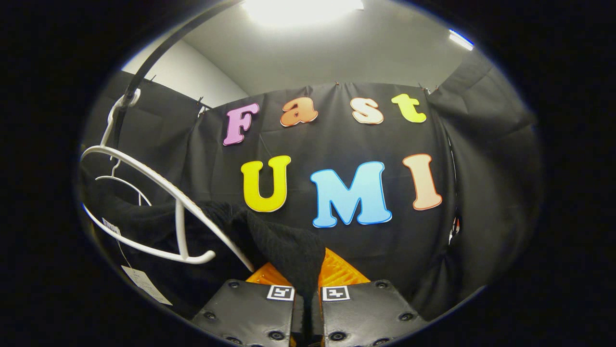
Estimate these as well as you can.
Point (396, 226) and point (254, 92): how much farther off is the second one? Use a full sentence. With point (396, 226) set to zero depth, point (254, 92) sits at 1770 mm.
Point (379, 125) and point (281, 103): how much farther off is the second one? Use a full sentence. With point (379, 125) set to zero depth, point (281, 103) sits at 208 mm.
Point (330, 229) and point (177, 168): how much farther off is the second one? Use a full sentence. With point (330, 229) set to zero depth, point (177, 168) sits at 201 mm.
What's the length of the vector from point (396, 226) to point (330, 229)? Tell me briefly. Straight-line distance, point (396, 226) to point (330, 229): 296 mm.
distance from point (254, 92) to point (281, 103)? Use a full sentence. Measured point to point, point (254, 92) and point (281, 103) are 2027 mm apart.
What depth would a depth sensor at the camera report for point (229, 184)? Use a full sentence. The distance between the lens and point (229, 184) is 797 mm.
